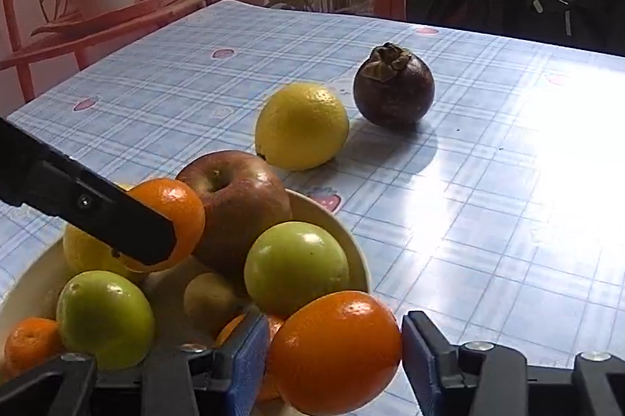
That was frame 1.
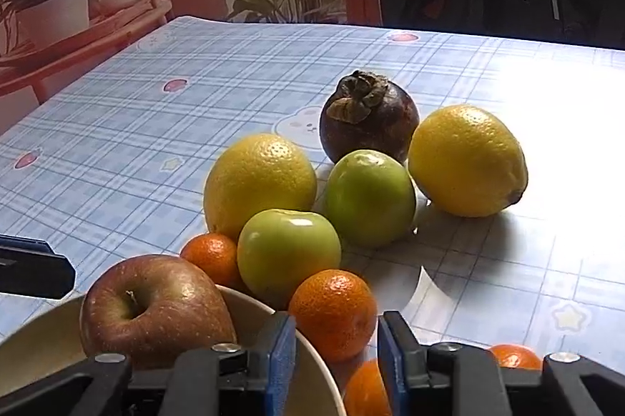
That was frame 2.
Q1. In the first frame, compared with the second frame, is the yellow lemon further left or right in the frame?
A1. Left

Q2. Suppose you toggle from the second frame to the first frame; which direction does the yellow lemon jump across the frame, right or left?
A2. Left

